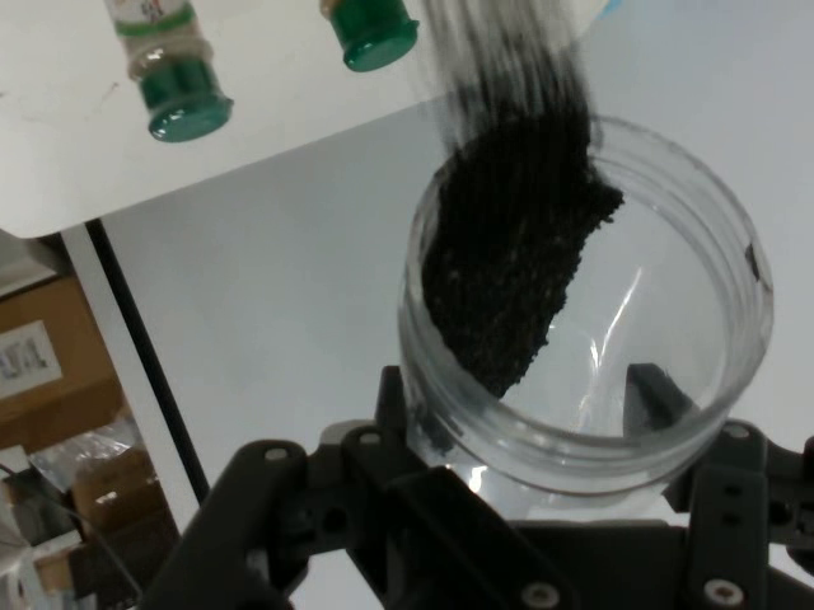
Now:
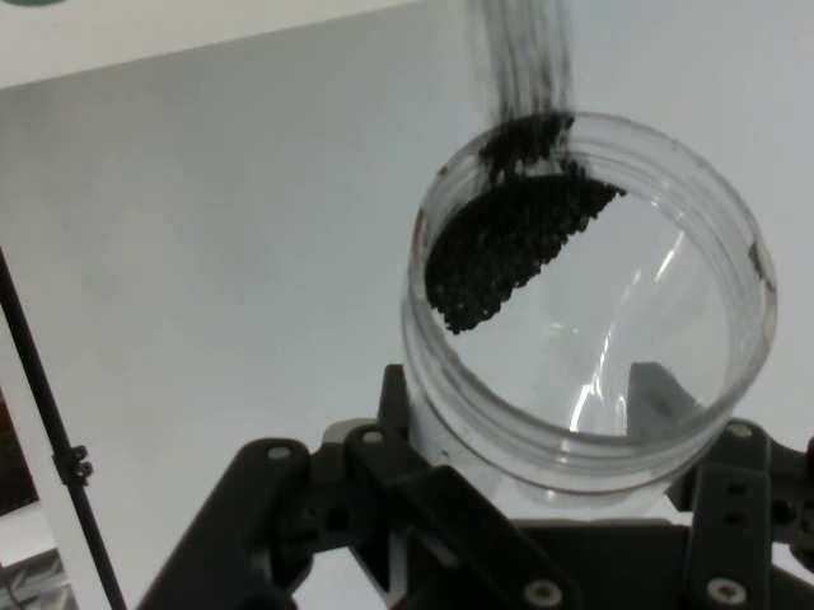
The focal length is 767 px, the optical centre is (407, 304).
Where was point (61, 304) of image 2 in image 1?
[207, 389]
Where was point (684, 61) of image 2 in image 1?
[797, 89]
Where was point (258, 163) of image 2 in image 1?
[375, 239]
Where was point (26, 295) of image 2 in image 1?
[175, 383]
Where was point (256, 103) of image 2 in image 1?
[369, 184]
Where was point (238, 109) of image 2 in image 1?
[353, 192]
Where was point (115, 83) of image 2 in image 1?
[241, 181]
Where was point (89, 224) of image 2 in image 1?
[227, 312]
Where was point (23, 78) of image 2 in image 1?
[165, 190]
